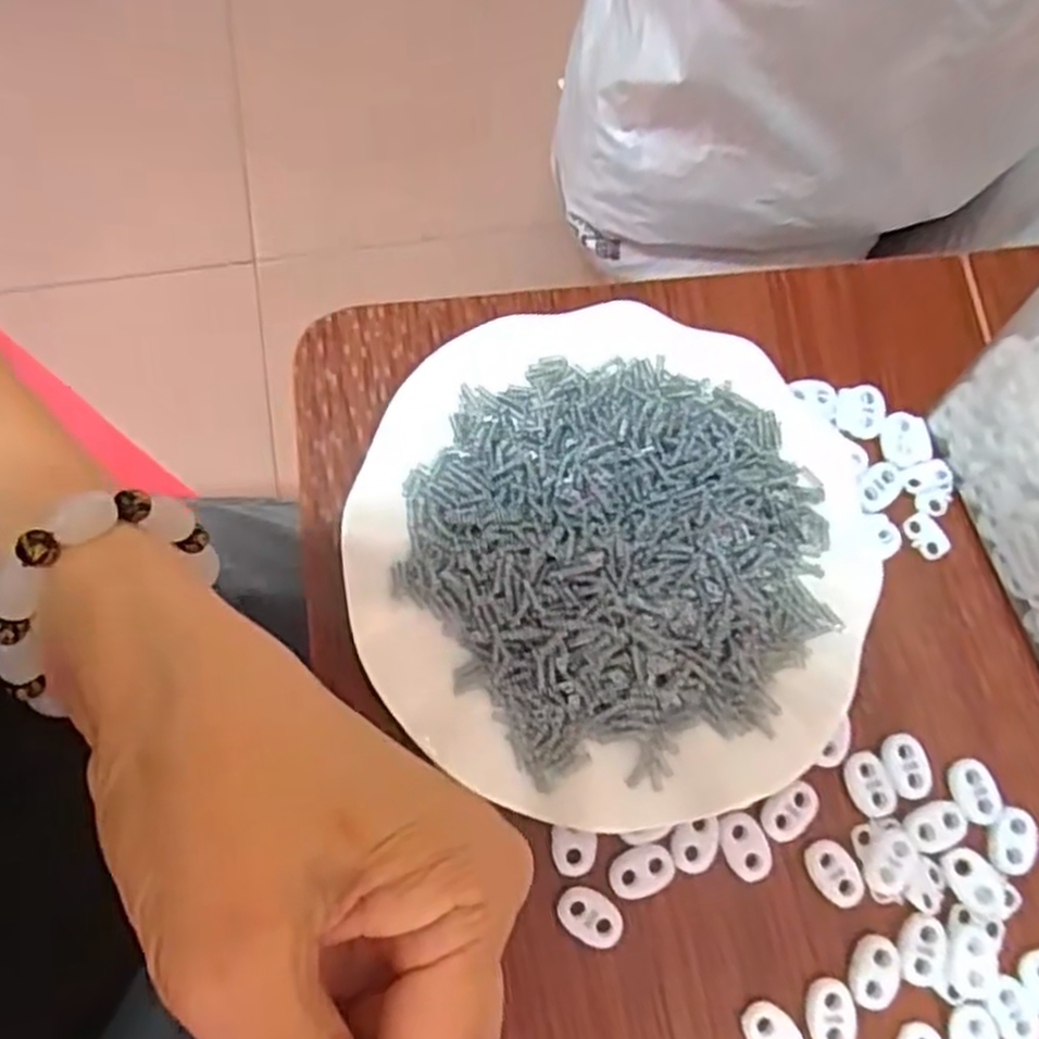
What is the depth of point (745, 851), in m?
0.296
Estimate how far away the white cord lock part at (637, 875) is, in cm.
29.5
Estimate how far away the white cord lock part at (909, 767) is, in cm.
30.8
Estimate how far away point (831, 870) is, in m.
0.295
